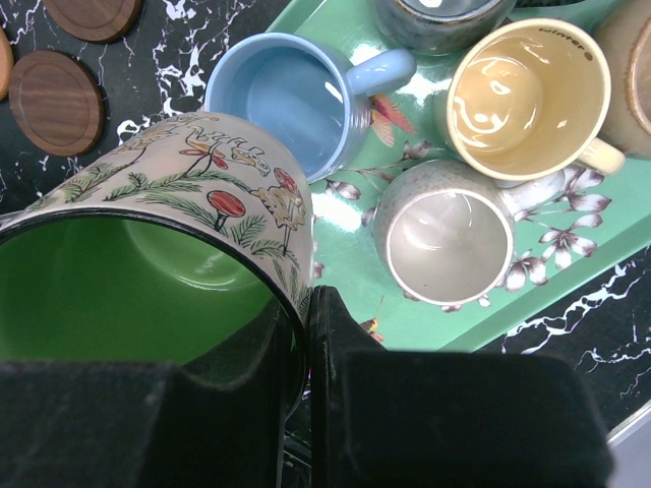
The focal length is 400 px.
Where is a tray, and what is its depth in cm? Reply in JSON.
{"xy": [597, 223], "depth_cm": 31.2}
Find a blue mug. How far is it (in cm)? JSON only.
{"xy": [295, 86], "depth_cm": 31.2}
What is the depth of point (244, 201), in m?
0.118
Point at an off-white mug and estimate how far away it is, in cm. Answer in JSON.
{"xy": [521, 112], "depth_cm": 28.4}
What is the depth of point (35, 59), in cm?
33.9
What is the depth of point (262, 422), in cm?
7.1
